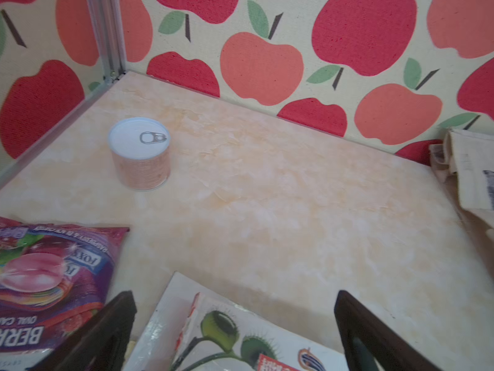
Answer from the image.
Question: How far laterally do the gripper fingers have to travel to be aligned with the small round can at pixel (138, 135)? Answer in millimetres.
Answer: Left by 126 millimetres

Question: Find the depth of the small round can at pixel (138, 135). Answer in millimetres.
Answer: Roughly 273 millimetres

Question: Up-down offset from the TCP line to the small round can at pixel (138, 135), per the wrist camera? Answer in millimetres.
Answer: Up by 15 millimetres

